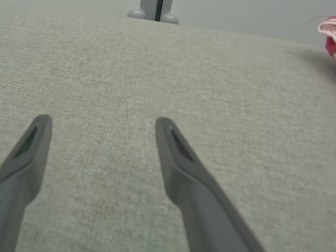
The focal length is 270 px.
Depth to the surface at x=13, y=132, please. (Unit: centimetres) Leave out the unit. 13.6
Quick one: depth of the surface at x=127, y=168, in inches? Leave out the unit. 5.4
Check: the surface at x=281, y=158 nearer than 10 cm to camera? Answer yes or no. No
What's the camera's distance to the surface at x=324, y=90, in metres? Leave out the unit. 0.225
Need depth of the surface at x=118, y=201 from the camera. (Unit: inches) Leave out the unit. 4.9
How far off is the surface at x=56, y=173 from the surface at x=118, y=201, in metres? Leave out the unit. 0.035
